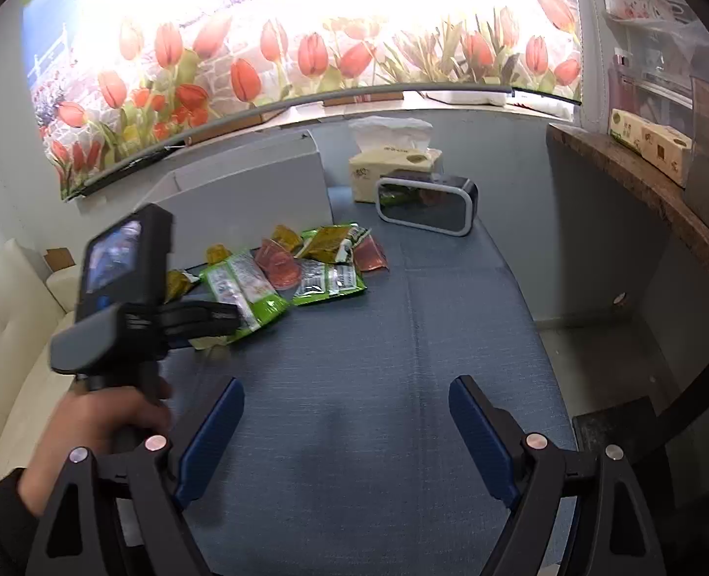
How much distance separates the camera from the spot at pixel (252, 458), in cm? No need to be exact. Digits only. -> 19
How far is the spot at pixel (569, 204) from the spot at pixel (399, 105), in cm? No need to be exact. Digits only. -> 50
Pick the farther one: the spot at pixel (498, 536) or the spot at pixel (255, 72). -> spot at pixel (255, 72)
